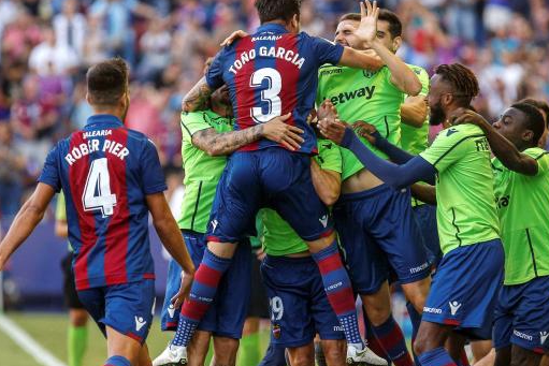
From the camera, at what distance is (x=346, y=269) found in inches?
761

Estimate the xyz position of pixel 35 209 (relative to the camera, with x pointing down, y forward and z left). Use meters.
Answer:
(0.15, 16.67, 1.35)

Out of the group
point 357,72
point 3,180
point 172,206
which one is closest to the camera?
point 357,72

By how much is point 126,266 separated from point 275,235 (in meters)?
2.87

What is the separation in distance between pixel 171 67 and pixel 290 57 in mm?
38810

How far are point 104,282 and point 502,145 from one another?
9.72 ft

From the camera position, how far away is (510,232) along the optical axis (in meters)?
18.7

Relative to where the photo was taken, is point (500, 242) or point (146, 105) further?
point (146, 105)

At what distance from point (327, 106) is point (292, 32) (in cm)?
60

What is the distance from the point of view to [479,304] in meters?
17.6

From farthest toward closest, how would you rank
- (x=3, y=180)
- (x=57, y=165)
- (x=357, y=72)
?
(x=3, y=180) > (x=357, y=72) > (x=57, y=165)

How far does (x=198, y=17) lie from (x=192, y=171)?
3940 centimetres

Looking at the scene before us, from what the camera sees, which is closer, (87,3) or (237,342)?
(237,342)

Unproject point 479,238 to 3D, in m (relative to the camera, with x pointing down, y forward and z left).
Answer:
(0.34, 17.74, -1.24)

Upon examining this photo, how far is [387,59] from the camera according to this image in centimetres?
1902

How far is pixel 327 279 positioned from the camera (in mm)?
18742

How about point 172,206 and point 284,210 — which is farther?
point 172,206

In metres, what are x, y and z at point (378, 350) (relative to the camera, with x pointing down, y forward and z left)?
(1.18, 20.78, -0.74)

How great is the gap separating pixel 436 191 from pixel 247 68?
144 centimetres

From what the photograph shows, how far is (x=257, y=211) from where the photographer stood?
61.6 feet

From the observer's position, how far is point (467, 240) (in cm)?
1772

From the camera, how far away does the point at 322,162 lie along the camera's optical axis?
19094mm

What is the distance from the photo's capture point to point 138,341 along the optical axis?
16.5m
